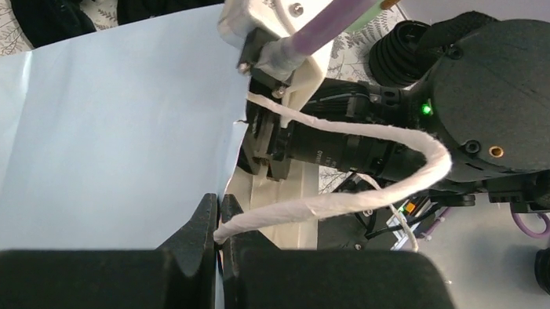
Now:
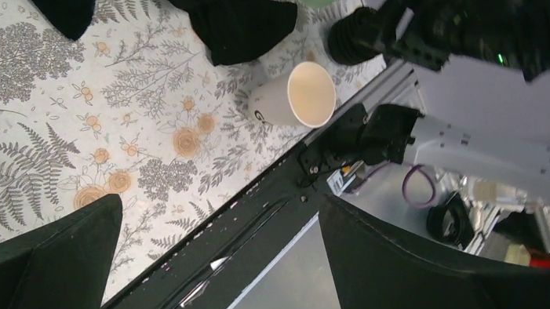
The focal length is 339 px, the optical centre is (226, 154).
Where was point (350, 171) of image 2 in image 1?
[418, 212]
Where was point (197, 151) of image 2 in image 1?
hidden
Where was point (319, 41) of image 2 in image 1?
[359, 66]
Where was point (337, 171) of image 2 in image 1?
[399, 211]
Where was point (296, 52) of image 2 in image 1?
hidden
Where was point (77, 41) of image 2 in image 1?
hidden
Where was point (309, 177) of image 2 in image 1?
[365, 223]
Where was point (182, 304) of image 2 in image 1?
out of view
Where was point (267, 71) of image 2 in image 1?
hidden
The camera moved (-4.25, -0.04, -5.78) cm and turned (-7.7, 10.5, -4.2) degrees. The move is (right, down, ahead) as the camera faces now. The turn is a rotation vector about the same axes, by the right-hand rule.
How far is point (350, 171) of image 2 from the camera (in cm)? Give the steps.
Same point in image 1: (418, 212)
Lens distortion: small
Without the rotation = (418, 212) rotated by (7.7, -10.5, 4.2) degrees = (338, 174)
Disparity in x = 338 − 350 = -12 px
Pixels from centre = 338 − 226 = 112 px
Depth = (focal length × move right − pixels from centre × move ahead) / disparity = (339 × (-4.25) − 112 × (-5.78)) / (-12) = (-1440.75 − (-647.36)) / (-12) = -793.39 / (-12) = 66.1 cm
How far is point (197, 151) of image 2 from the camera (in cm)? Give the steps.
Same point in image 1: hidden, so can't triangulate
Estimated depth ≈ 48.4 cm
